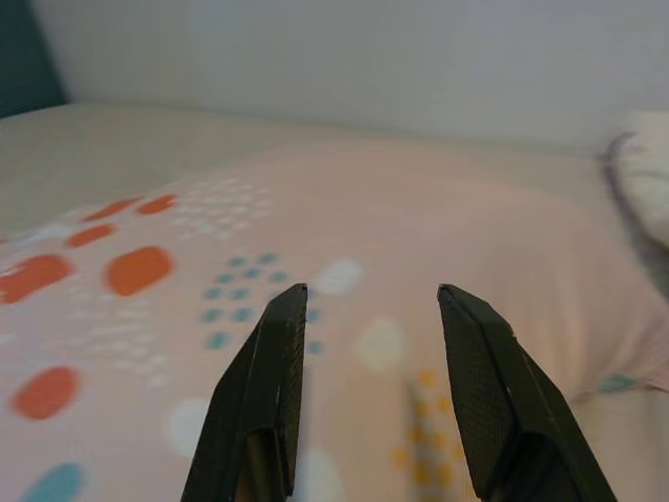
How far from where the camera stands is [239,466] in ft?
0.205

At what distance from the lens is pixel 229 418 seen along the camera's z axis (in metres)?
0.069

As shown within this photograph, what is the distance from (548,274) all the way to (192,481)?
0.220 meters

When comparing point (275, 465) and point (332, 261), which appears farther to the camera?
point (332, 261)

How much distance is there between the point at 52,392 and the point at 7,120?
94.6 centimetres

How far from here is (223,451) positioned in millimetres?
64

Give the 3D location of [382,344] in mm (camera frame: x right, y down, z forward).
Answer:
(18, 38, 162)

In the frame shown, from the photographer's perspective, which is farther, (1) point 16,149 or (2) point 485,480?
(1) point 16,149

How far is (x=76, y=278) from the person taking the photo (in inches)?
7.32

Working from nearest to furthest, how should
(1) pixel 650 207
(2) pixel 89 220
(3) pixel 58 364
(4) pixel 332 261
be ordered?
(3) pixel 58 364
(4) pixel 332 261
(2) pixel 89 220
(1) pixel 650 207

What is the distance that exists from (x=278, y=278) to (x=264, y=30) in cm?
74.6

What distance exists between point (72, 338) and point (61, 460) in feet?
0.156

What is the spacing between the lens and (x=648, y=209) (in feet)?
1.480

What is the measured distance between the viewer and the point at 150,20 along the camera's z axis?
830 millimetres

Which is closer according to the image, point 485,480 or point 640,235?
point 485,480

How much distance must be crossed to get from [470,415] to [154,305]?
0.133m

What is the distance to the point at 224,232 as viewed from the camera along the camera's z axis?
0.213 metres

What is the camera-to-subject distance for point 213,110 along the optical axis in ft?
2.859

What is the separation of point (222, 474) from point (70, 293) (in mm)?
152

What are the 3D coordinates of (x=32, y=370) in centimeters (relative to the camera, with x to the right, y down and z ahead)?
(-10.6, 4.4, 14.8)

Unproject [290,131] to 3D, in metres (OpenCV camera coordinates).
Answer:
(-0.083, -0.214, 0.798)

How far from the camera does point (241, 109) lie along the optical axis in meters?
0.857

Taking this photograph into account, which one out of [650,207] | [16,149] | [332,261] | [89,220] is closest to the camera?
[332,261]
